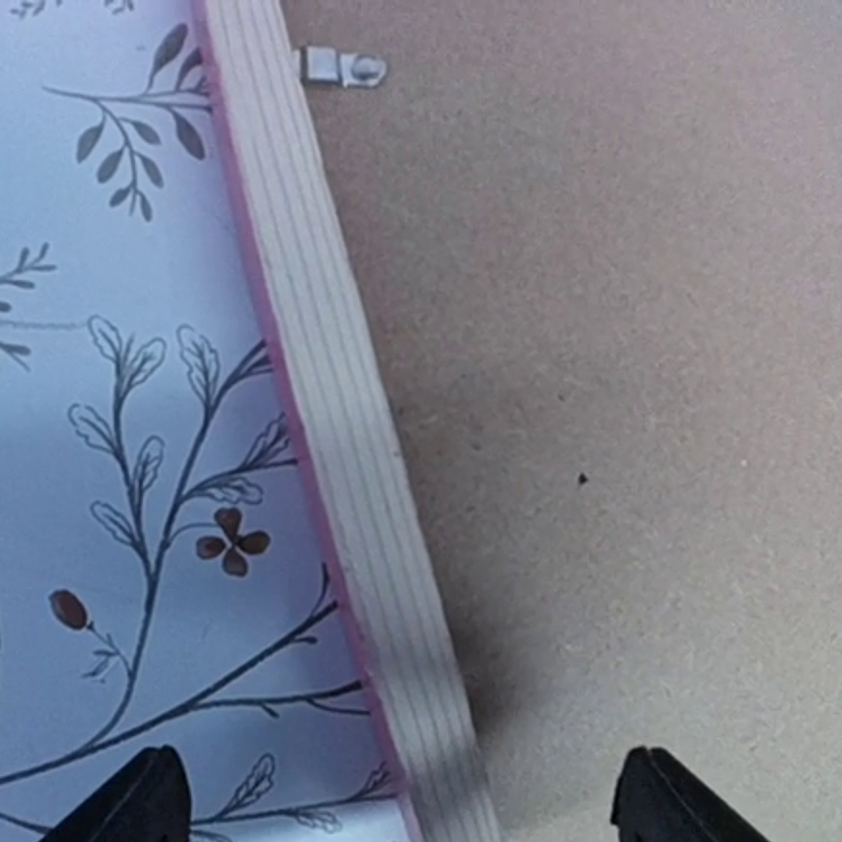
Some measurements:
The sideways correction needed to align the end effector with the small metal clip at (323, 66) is 0.017 metres left.
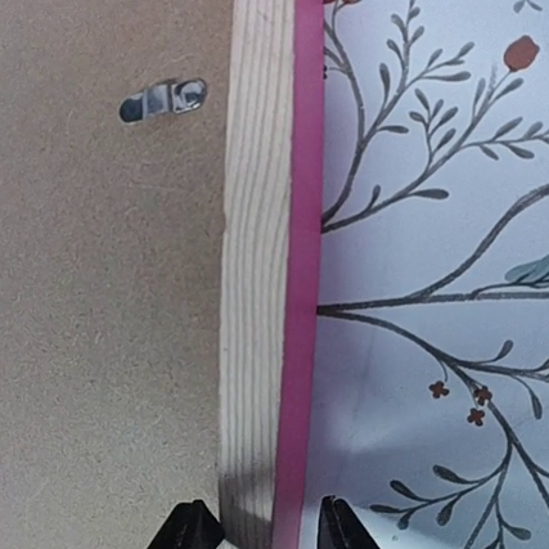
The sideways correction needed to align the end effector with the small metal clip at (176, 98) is 0.021 metres left.
